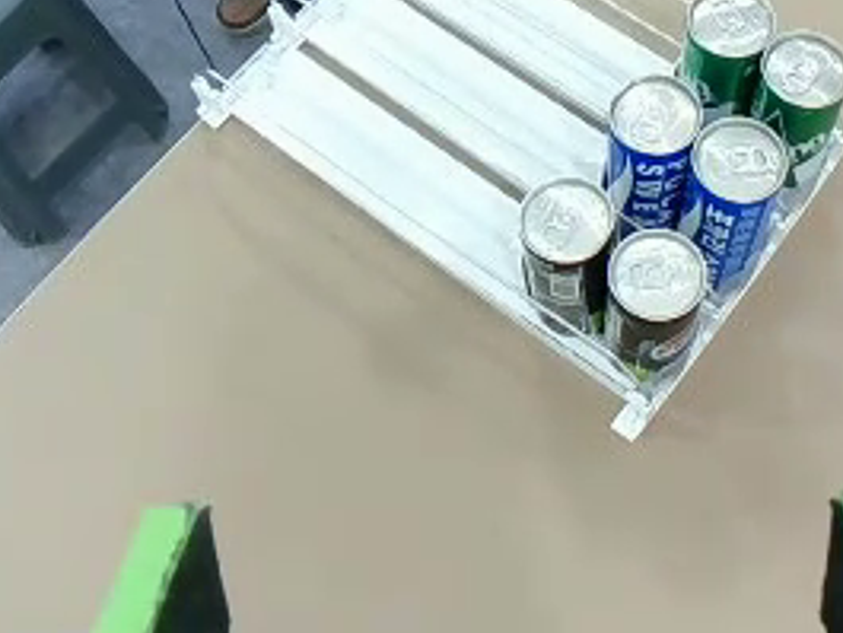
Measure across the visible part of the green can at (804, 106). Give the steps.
True size ≈ 4.7 cm
Endpoints: (760, 95), (840, 115)
Size in the image = √((840 − 760)² + (115 − 95)²) = 82 px
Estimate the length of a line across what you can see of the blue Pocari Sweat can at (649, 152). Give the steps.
True size ≈ 4.3 cm
Endpoints: (610, 150), (689, 155)
Size in the image = √((689 − 610)² + (155 − 150)²) = 79 px
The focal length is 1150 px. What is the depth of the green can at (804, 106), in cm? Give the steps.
Distance from the camera = focal length × true size / size in the image = 1150 × 4.7 / 82 = 65.9 cm
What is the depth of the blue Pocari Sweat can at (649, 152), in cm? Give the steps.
Distance from the camera = focal length × true size / size in the image = 1150 × 4.3 / 79 = 62.6 cm
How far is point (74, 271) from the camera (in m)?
0.74
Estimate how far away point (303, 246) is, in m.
0.74
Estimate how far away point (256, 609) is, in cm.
63.4
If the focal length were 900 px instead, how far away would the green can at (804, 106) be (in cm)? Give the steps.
Distance from the camera = focal length × true size / size in the image = 900 × 4.7 / 82 = 51.6 cm
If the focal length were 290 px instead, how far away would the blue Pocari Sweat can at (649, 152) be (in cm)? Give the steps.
Distance from the camera = focal length × true size / size in the image = 290 × 4.3 / 79 = 15.8 cm
